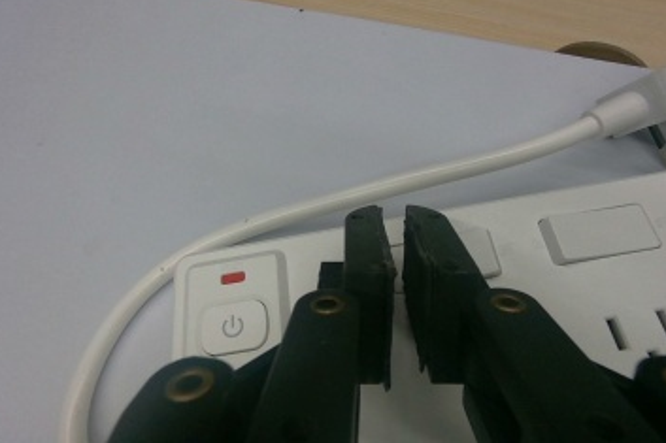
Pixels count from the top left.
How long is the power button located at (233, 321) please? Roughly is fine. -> 2cm
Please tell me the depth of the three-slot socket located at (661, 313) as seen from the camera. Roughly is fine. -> 10cm
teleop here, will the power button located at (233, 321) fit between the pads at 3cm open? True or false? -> true
